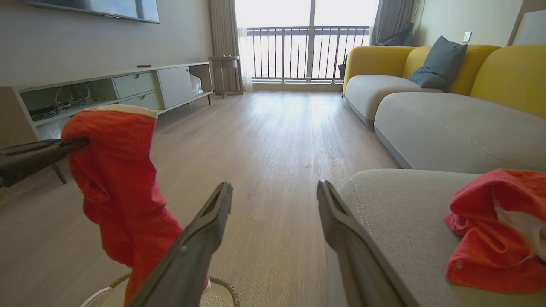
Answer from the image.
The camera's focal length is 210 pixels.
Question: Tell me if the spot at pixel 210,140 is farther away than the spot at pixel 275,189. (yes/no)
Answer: yes

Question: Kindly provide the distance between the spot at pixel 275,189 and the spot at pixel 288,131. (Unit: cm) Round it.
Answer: It's about 82 centimeters.

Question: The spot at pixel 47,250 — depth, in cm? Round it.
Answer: Maybe 70 centimeters.

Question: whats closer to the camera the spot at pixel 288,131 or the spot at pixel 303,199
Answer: Closer: the spot at pixel 303,199

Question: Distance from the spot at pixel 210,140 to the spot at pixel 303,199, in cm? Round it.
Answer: Best guess: 94 centimeters.

